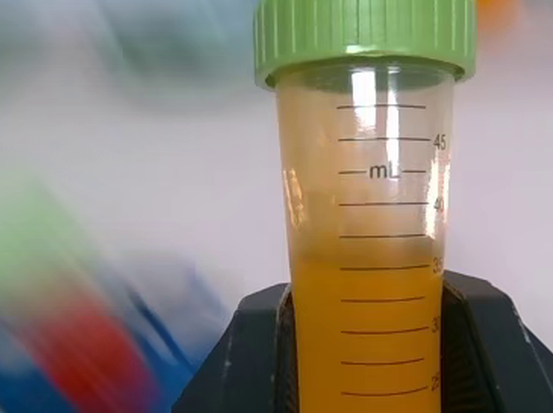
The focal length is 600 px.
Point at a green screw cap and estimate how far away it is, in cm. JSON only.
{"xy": [385, 11], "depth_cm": 7.5}
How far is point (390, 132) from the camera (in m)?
0.081
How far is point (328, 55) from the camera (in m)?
0.076
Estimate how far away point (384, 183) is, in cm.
8.2
